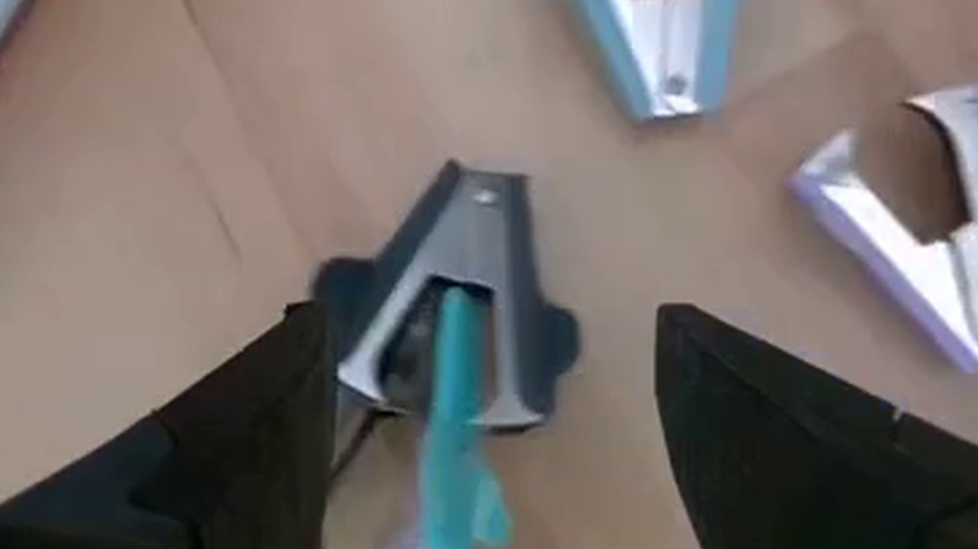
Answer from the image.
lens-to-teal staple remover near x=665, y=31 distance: 7.4 inches
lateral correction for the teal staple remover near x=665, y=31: Right
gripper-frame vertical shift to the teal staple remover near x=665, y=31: 1.0 inches up
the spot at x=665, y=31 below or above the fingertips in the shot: Above
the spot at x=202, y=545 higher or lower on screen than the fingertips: Lower
